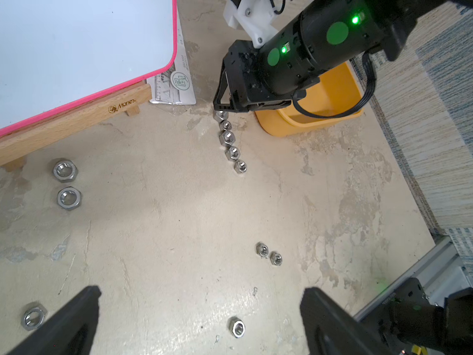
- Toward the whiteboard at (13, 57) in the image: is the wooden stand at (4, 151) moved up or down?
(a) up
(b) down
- (a)
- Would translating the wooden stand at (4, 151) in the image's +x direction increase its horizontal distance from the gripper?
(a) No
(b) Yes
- (a)
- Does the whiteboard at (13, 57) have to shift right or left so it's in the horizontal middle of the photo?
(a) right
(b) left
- (a)
